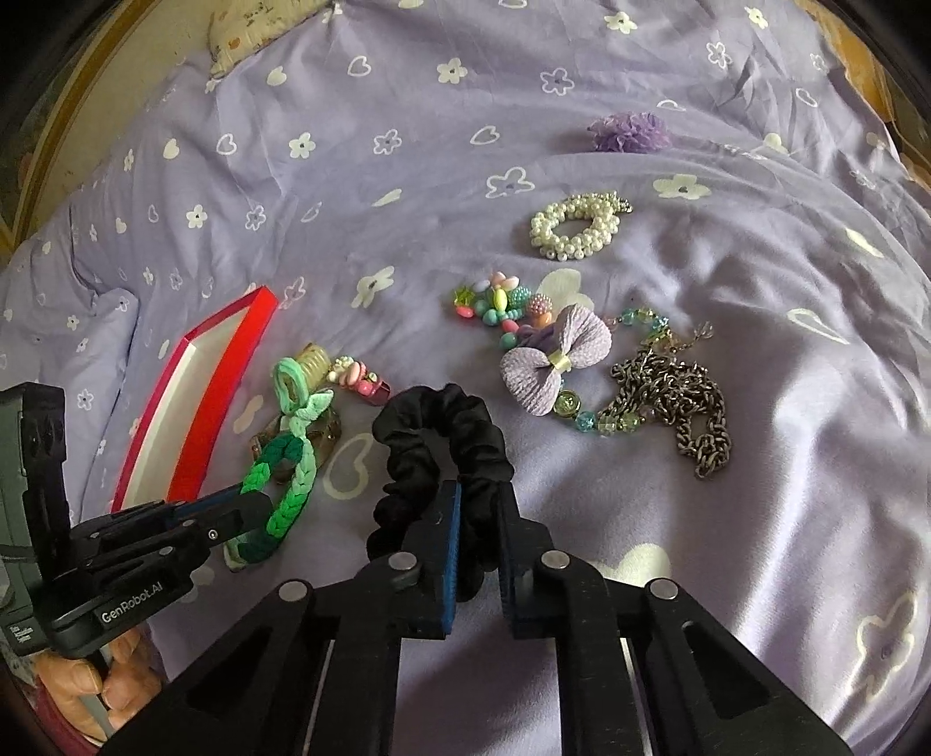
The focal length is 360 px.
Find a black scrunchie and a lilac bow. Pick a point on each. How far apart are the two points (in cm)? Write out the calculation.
Black scrunchie: pixel (457, 416), depth ≈ 13.8 cm
Lilac bow: pixel (531, 374), depth ≈ 14.5 cm
Offset across the image ≈ 3.4 cm
Depth offset = 14.5 - 13.8 = 0.7 cm
Straight-line distance = sqrt(offset across the image^2 + depth offset^2) = sqrt(3.4^2 + 0.7^2) = 3.5 cm
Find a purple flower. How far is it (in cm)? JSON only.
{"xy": [622, 132], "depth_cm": 23.0}
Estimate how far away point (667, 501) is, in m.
0.105
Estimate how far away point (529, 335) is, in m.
0.168
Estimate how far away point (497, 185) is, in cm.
27.2
